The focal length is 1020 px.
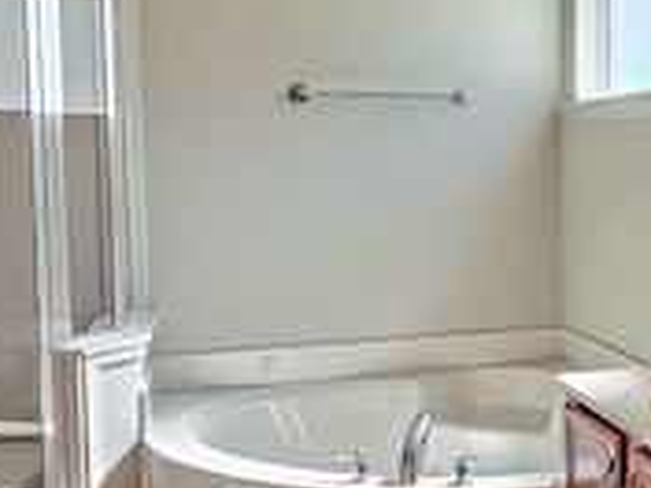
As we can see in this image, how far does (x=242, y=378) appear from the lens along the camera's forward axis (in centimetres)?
371

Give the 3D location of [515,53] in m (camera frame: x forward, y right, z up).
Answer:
(3.69, 0.69, 0.70)

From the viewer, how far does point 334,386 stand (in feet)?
11.9

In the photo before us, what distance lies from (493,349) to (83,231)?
56.0 inches

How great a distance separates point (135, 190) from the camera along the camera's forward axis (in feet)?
11.8

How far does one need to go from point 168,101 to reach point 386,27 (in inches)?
29.8

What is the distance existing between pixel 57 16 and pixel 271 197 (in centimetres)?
85

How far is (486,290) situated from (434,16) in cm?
101

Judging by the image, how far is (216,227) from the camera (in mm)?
3673

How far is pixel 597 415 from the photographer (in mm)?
2082

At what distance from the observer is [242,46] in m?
3.63

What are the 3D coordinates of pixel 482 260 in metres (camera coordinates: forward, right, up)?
(3.78, 0.58, -0.06)

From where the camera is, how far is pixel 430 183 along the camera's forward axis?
3734 mm

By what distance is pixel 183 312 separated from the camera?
3680 millimetres

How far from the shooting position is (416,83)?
12.1 ft

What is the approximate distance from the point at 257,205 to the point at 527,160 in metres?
0.96

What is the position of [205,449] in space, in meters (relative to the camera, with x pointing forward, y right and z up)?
(3.15, -0.31, -0.59)

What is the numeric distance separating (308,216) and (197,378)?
65 centimetres
